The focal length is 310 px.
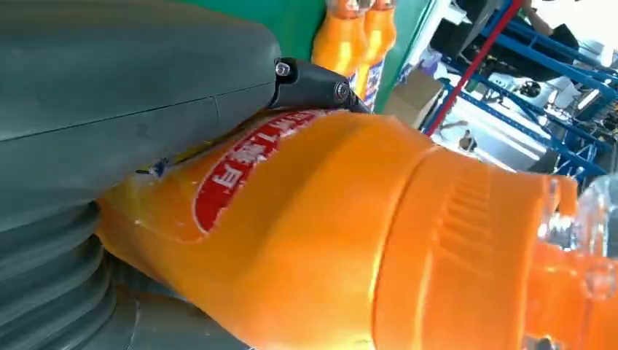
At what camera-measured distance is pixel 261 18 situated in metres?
0.330
